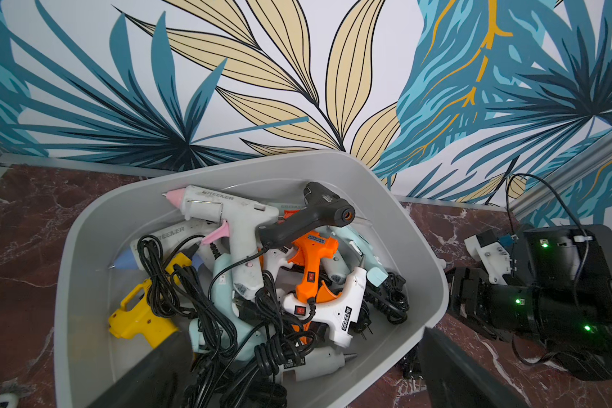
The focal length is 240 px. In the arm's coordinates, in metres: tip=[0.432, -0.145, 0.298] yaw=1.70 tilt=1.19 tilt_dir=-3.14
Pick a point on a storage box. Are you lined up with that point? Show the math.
Storage box: pixel (93, 357)
Spot straight below the gripper: (242, 391)
Error right in the image ≈ -0.148 m
Error up in the image ≈ 0.021 m
Image right, in the arm's axes = (cos(yaw), sin(yaw)) = (cos(1.70), sin(1.70)) = (-0.129, 0.992)
Image up, in the arm's axes = (-sin(yaw), cos(yaw)) = (-0.992, -0.129)
Move = error right * image right + error up * image up = -0.148 * (-0.129, 0.992) + 0.021 * (-0.992, -0.129) = (-0.002, -0.150) m
New position = tip + move = (0.432, -0.145) + (-0.002, -0.150) = (0.430, -0.295) m
Length of the move = sqrt((-0.002)^2 + (-0.150)^2) = 0.150 m
Lined up (within 0.02 m)? 0.150 >= 0.02, so no
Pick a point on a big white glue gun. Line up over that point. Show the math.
Big white glue gun: pixel (201, 202)
Spot straight below the gripper: (242, 391)
Error right in the image ≈ -0.093 m
Error up in the image ≈ 0.199 m
Image right, in the arm's axes = (cos(yaw), sin(yaw)) = (cos(1.70), sin(1.70)) = (-0.129, 0.992)
Image up, in the arm's axes = (-sin(yaw), cos(yaw)) = (-0.992, -0.129)
Move = error right * image right + error up * image up = -0.093 * (-0.129, 0.992) + 0.199 * (-0.992, -0.129) = (-0.185, -0.118) m
New position = tip + move = (0.432, -0.145) + (-0.185, -0.118) = (0.247, -0.263) m
Length of the move = sqrt((-0.185)^2 + (-0.118)^2) = 0.219 m
Lined up before moving (within 0.02 m)? 0.219 >= 0.02, so no
